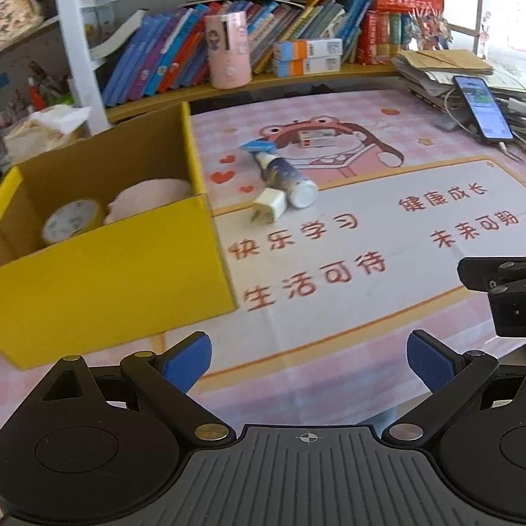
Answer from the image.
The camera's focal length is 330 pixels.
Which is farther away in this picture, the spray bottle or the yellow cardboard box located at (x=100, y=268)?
spray bottle
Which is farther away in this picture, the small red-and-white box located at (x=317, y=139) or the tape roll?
small red-and-white box
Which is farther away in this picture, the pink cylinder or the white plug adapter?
pink cylinder
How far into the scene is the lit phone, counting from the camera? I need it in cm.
50.6
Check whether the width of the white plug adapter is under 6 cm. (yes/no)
yes
